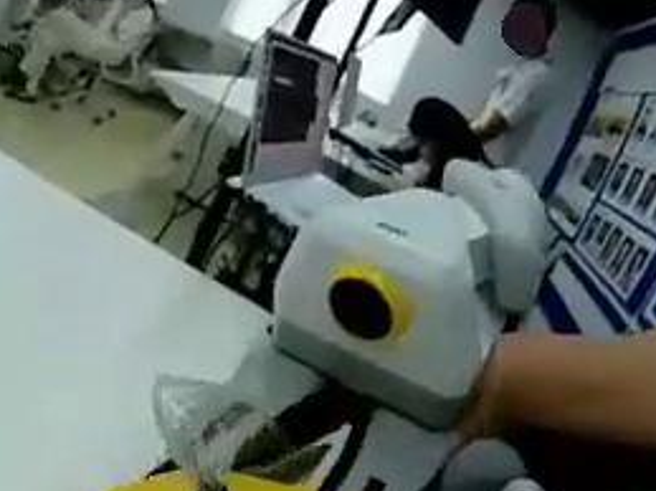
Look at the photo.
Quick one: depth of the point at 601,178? about 128.4 inches
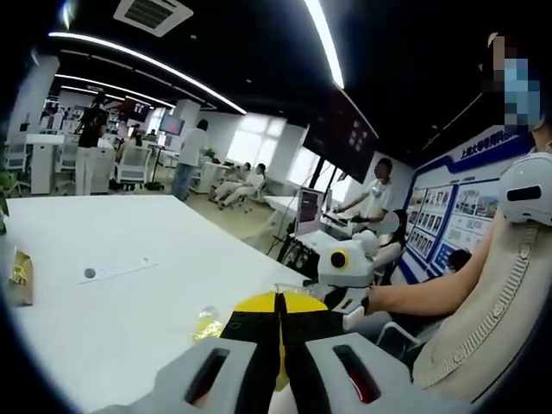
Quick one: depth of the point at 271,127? about 204.0 inches
